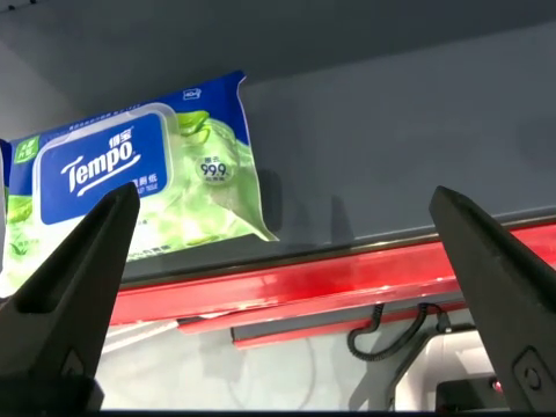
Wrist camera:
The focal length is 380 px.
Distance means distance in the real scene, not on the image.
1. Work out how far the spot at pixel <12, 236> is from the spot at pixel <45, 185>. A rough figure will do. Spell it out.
four centimetres
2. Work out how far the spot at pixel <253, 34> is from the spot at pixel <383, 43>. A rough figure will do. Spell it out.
ten centimetres
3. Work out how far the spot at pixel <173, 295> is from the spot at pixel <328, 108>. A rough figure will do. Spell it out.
eighteen centimetres
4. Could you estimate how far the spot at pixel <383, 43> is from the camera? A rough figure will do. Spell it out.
twenty-nine centimetres
